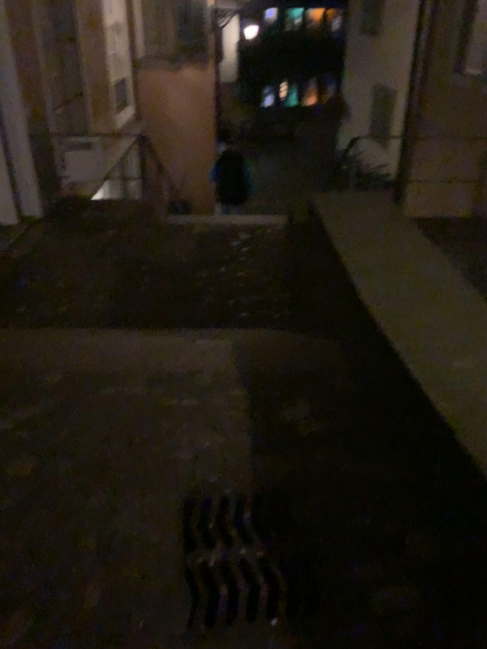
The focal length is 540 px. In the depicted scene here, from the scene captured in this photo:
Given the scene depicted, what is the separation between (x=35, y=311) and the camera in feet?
13.4

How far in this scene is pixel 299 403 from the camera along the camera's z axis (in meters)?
2.19

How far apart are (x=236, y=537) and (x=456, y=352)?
38.1 inches

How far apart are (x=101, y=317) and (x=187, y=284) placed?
0.84 meters

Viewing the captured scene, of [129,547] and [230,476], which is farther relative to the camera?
[230,476]

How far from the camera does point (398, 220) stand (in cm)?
307

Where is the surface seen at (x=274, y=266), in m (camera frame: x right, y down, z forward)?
(0.29, -0.47, 4.91)

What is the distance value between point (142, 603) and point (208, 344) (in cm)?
129

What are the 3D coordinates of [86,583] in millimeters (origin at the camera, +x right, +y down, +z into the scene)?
(-428, 729, 1482)

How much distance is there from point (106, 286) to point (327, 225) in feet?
7.45

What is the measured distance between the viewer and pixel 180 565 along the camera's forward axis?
5.13 ft

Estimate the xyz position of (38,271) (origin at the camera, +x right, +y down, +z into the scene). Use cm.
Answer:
(-182, -41, 482)

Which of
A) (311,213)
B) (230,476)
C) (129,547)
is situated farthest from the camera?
(311,213)

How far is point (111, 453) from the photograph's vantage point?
192 centimetres

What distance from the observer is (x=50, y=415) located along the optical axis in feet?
6.87

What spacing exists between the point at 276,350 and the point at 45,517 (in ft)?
4.11

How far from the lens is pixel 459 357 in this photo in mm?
1850

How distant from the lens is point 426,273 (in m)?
2.45

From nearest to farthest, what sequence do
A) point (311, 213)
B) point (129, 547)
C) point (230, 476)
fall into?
1. point (129, 547)
2. point (230, 476)
3. point (311, 213)

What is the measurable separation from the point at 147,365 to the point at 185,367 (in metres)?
0.17

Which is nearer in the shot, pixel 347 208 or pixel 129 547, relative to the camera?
pixel 129 547

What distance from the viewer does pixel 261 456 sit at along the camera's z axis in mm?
1938
